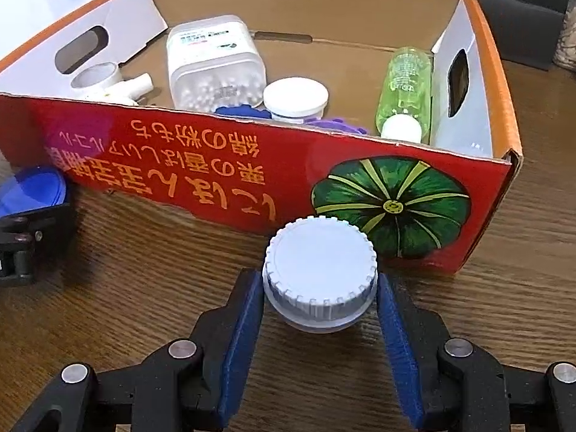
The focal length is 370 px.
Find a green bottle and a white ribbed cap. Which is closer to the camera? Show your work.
Green bottle: pixel (404, 99), depth ~ 20.4 cm
White ribbed cap: pixel (320, 263), depth ~ 11.7 cm
Comparison: 11.7 < 20.4
Closer to the camera: white ribbed cap
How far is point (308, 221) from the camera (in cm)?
12.9
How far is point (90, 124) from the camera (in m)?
0.145
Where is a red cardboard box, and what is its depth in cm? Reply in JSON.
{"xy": [424, 203], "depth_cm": 12.6}
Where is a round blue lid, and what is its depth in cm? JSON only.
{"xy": [38, 186], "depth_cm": 17.6}
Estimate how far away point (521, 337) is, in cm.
13.2
